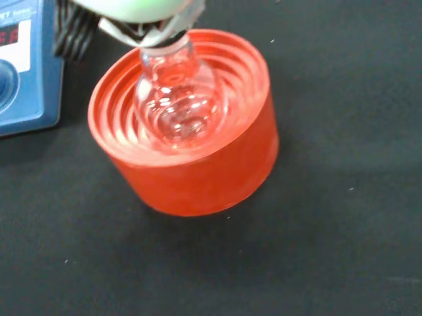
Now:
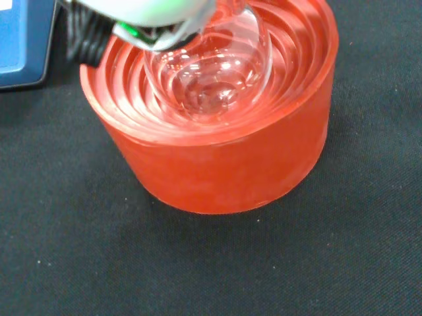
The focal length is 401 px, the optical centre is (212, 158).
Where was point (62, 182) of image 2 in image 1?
[78, 200]
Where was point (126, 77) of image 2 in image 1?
[122, 119]
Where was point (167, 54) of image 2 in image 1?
[151, 101]
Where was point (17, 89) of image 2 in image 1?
[37, 131]
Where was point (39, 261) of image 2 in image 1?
[66, 260]
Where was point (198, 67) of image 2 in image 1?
[174, 108]
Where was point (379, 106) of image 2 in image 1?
[316, 125]
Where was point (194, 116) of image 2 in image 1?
[175, 144]
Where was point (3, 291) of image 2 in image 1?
[40, 285]
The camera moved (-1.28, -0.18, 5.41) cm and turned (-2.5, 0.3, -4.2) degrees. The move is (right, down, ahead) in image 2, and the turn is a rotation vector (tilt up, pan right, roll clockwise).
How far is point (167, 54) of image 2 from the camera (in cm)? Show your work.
Same point in image 1: (151, 101)
Lens distortion: small
Corrected for the turn = (151, 101) rotated by (2.5, -0.3, 4.2) degrees = (153, 79)
Disparity in y = 79 - 54 = 25 px
Pixels from centre = 79 - 158 = -79 px
Depth = (focal length * move down - pixels from centre * move ahead) / disparity = (401 * (-0.18) - (-79) * 5.41) / 25 = (-72.18 - (-427.39)) / 25 = 355.21 / 25 = 14.2 cm
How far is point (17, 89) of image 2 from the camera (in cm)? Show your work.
Same point in image 1: (37, 131)
Lens distortion: small
Corrected for the turn = (37, 131) rotated by (2.5, -0.3, 4.2) degrees = (37, 100)
Disparity in x = 37 - 17 = 20 px
Pixels from centre = 37 - 212 = -175 px
Depth = (focal length * move right - pixels from centre * move ahead) / disparity = (401 * (-1.28) - (-175) * 5.41) / 20 = (-513.28 - (-946.75)) / 20 = 433.47 / 20 = 21.7 cm
